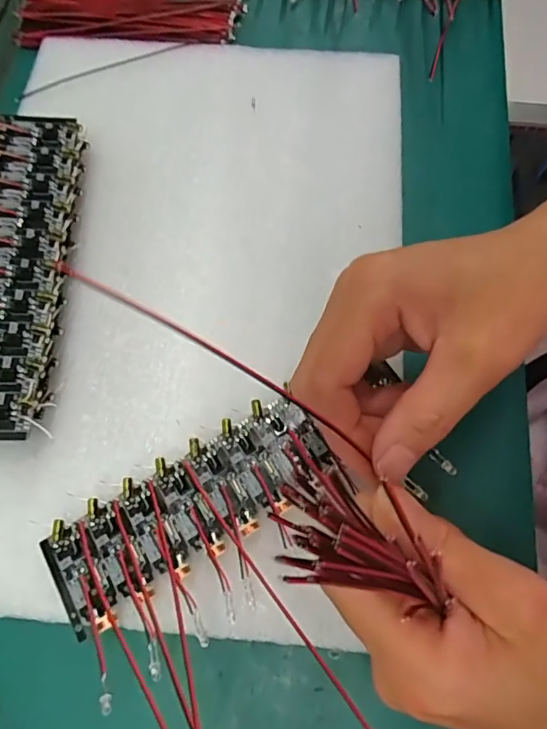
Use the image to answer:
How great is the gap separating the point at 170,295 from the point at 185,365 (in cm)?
3.9

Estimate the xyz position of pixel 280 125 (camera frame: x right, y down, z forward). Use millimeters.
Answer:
(4, -136, 288)

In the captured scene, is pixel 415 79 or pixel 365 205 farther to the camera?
pixel 415 79

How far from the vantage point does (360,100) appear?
0.29m

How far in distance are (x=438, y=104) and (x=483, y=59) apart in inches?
2.07

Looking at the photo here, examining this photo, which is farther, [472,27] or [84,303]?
[472,27]

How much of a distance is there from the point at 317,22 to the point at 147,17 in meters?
0.11

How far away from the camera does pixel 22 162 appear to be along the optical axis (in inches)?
9.66

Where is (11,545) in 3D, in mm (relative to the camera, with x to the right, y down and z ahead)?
(-107, 74, 210)

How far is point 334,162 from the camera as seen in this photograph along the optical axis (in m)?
0.28

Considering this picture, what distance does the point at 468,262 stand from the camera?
0.15 m

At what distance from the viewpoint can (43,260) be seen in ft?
0.75

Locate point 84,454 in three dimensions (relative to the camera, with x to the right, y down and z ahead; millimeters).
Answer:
(-82, 39, 222)

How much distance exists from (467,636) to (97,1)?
397 millimetres

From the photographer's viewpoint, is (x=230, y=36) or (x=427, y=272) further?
(x=230, y=36)

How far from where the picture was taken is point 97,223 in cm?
26.2

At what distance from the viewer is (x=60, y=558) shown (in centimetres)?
20.4

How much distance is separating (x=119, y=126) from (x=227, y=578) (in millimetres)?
245

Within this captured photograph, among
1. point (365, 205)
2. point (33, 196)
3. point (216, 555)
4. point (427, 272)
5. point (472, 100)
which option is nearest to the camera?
point (427, 272)

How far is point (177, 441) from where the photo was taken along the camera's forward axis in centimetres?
22.3

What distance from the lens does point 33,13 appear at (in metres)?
0.32

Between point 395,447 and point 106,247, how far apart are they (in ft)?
0.59

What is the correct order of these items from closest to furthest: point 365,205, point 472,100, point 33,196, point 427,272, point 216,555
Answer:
point 427,272, point 216,555, point 33,196, point 365,205, point 472,100
